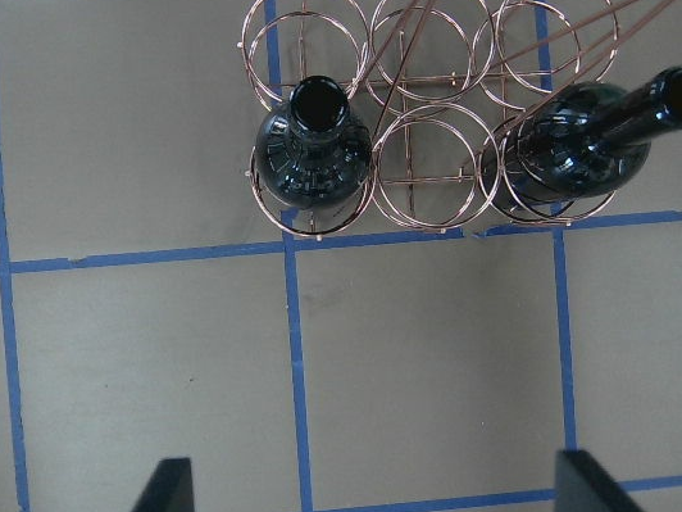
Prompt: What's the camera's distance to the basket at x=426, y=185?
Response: 51.9 cm

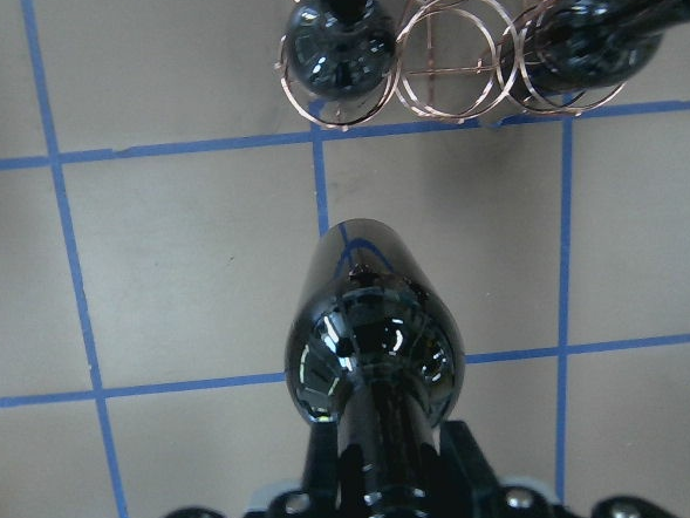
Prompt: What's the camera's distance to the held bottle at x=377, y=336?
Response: 19.0 cm

